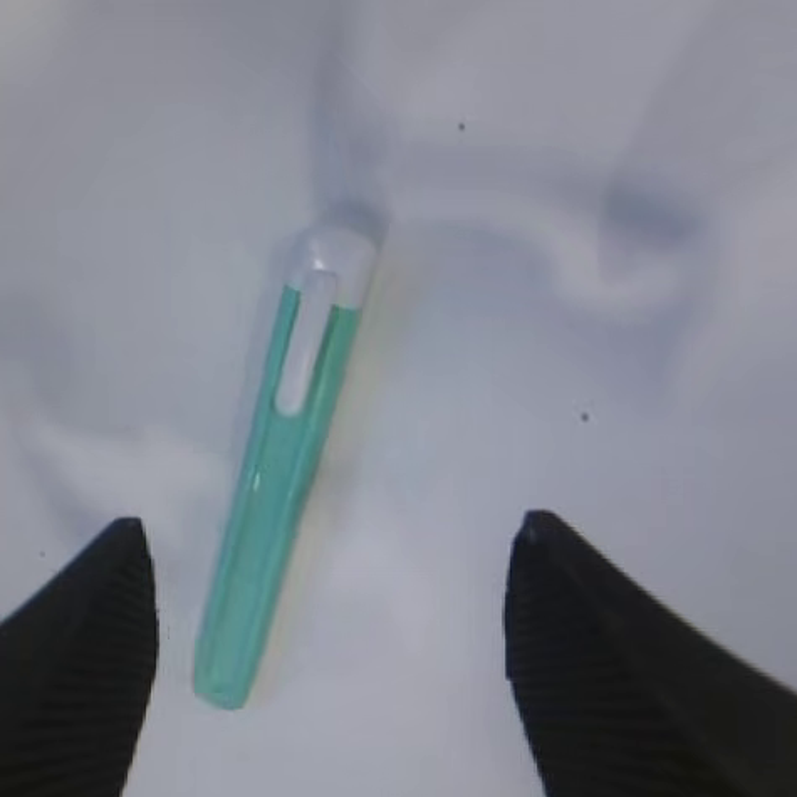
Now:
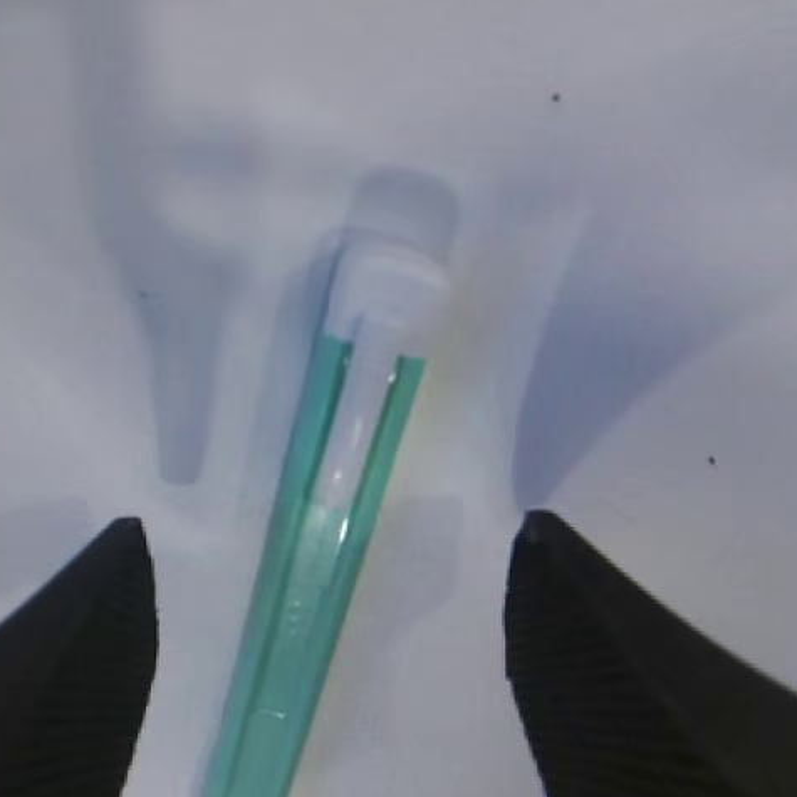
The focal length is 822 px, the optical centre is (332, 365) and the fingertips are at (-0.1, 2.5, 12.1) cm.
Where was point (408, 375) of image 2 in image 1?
[345, 322]
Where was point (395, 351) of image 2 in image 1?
[334, 297]
